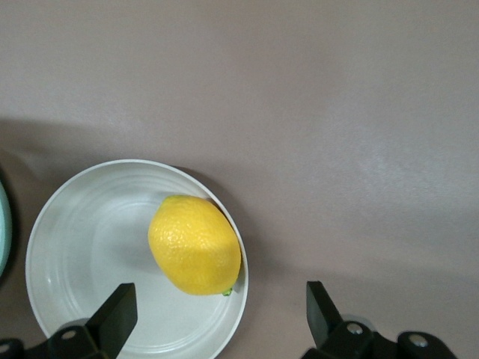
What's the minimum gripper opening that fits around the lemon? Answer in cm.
6.8
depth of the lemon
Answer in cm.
20.9
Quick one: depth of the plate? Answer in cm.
26.6
